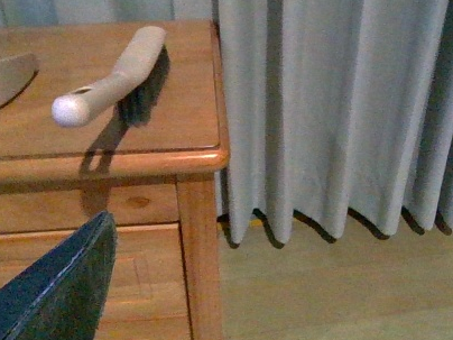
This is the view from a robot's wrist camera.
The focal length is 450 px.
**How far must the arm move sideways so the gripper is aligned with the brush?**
13.3 centimetres to the left

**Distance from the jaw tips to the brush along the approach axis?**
32.4 centimetres

